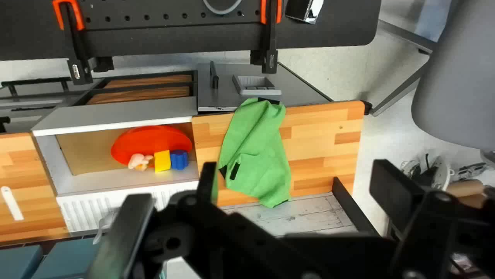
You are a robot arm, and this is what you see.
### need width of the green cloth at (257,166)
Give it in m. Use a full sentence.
The real width of the green cloth at (257,166) is roughly 0.150 meters.

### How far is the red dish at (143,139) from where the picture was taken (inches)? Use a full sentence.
Relative to the camera, the red dish at (143,139) sits at a depth of 26.0 inches.

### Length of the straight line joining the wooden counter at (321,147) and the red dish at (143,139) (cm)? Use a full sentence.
The 3D distance between the wooden counter at (321,147) and the red dish at (143,139) comes to 41.7 centimeters.

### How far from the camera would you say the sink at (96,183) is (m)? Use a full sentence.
The distance between the lens and the sink at (96,183) is 0.689 meters.

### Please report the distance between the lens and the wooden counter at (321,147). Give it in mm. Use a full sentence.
The camera is separated from the wooden counter at (321,147) by 669 millimeters.

